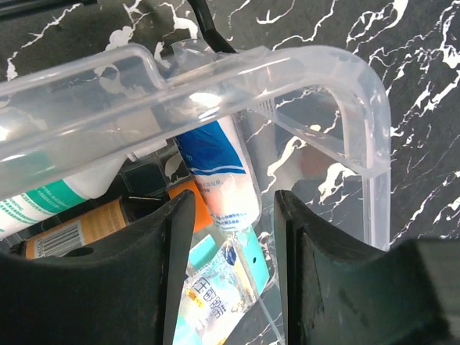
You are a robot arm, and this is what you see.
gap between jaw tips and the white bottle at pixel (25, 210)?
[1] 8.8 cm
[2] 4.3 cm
[1]

